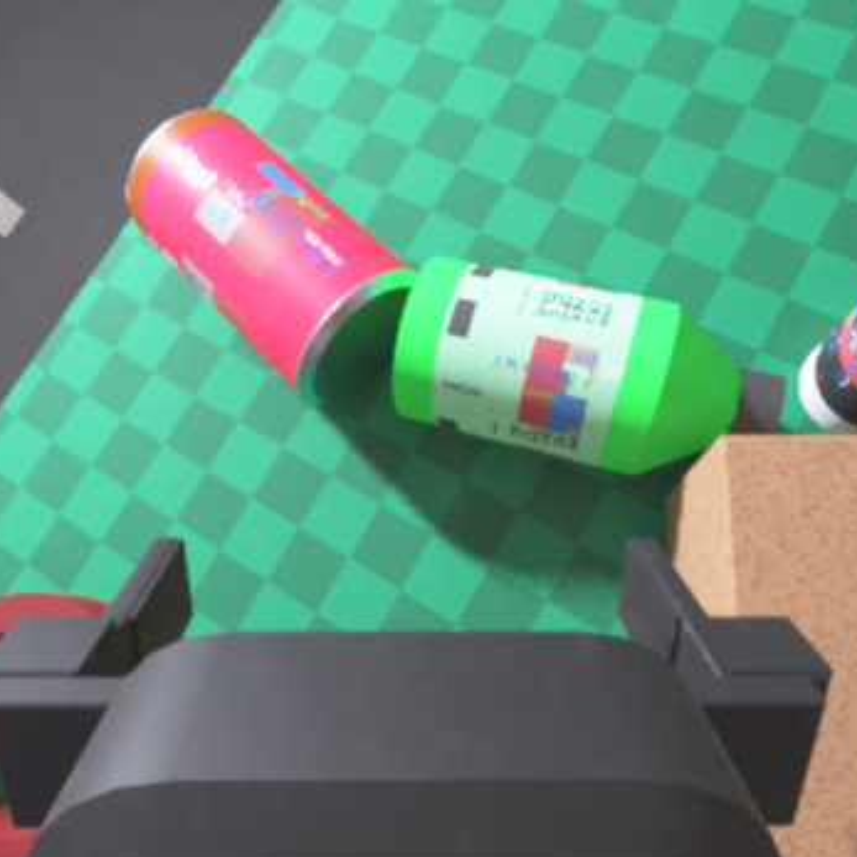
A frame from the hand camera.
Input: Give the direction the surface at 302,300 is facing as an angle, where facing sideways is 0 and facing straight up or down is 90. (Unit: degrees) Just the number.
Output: 75
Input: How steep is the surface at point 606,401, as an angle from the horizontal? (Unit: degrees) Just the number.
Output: 33
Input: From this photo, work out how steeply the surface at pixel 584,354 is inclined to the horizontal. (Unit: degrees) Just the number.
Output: 8
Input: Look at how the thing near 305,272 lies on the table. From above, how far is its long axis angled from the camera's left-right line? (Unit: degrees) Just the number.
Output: 46
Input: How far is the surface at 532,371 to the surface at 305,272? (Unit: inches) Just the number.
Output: 3.5
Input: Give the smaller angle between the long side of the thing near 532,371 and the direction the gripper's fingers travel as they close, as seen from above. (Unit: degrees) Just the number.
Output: 18
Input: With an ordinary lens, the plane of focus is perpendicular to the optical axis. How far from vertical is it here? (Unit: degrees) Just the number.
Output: 71
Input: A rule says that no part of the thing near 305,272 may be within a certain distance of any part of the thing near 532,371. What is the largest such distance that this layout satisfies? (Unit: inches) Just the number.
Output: 0.2
